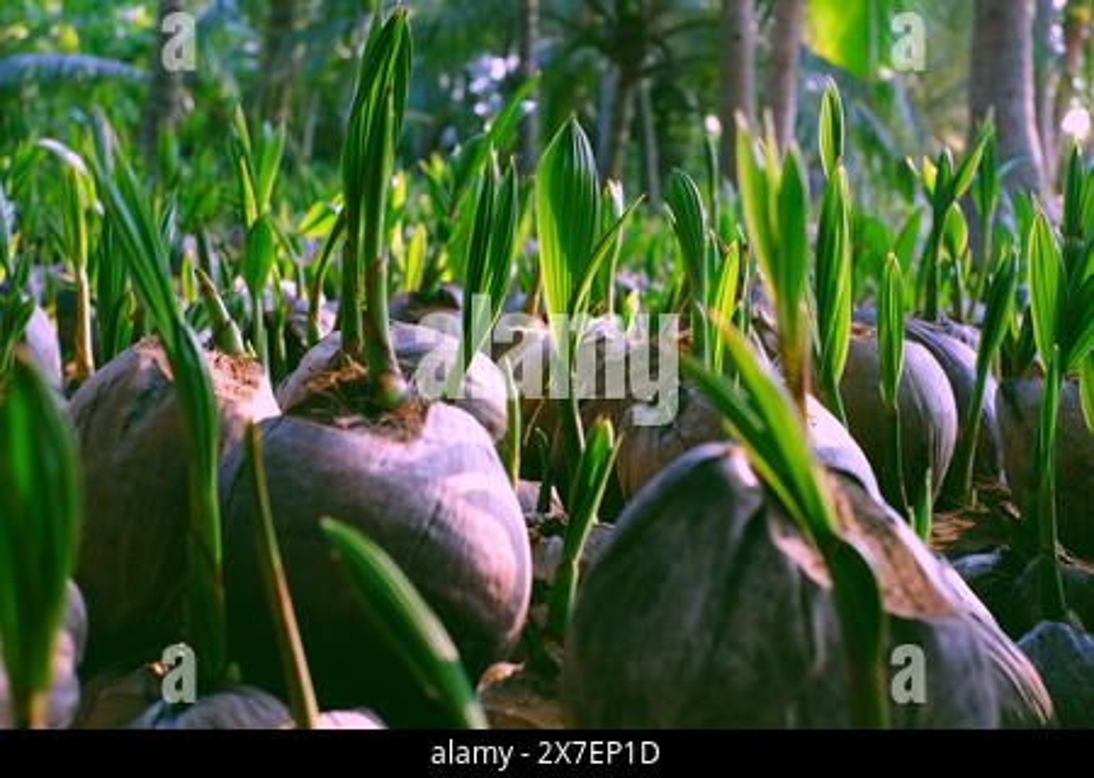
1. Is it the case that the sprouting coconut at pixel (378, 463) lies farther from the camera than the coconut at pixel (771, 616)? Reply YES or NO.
YES.
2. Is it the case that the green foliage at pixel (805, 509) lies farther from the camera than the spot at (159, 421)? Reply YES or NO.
NO.
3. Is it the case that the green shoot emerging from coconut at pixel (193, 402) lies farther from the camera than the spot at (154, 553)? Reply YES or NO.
NO.
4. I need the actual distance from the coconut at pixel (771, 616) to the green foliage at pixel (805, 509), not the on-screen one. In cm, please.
6.4 centimeters.
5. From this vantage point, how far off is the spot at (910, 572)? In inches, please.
45.0 inches.
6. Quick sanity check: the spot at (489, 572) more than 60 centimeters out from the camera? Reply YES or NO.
YES.
